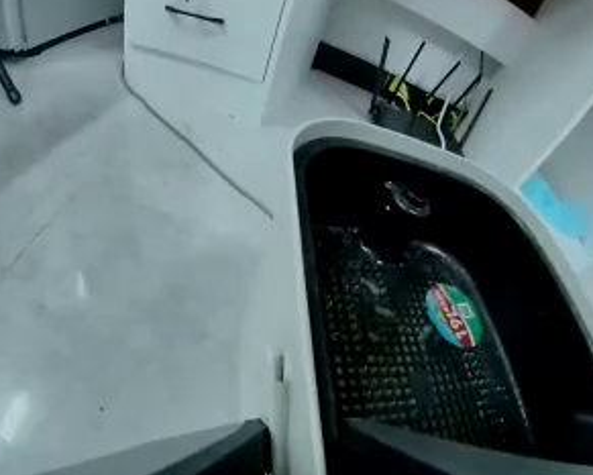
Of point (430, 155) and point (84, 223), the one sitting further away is point (84, 223).
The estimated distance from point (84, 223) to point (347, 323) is 36.7 centimetres.
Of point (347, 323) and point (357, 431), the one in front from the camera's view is point (357, 431).
